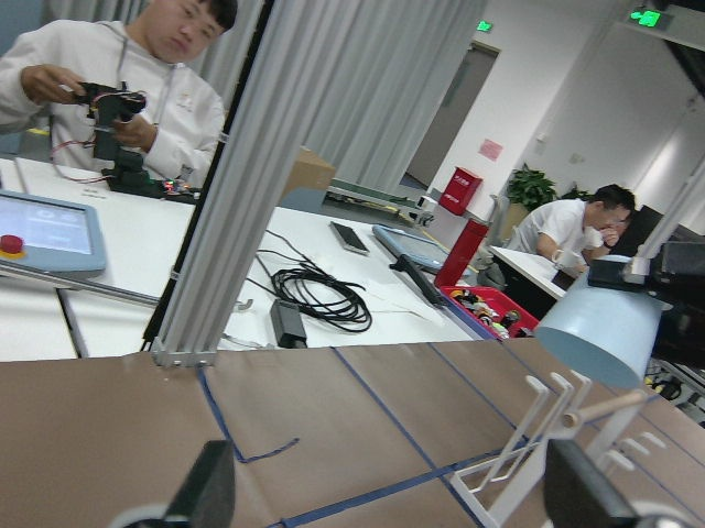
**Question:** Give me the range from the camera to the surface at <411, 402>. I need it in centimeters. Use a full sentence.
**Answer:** The surface at <411, 402> is at a depth of 74.0 centimeters.

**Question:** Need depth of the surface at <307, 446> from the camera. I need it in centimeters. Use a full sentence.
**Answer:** From where the picture was taken, the surface at <307, 446> is about 56.9 centimeters away.

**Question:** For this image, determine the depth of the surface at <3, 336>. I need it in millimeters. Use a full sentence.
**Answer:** Along the camera's viewing axis, the surface at <3, 336> is 602 millimeters out.

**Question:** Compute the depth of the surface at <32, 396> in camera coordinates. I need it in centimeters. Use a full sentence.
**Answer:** From the viewpoint of this photo, the surface at <32, 396> is 46.2 centimeters away.

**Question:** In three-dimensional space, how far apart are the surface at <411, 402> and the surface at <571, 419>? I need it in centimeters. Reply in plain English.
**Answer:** Straight-line distance, the surface at <411, 402> to the surface at <571, 419>: 26.7 centimeters.

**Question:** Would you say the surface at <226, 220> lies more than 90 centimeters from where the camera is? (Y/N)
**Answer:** N

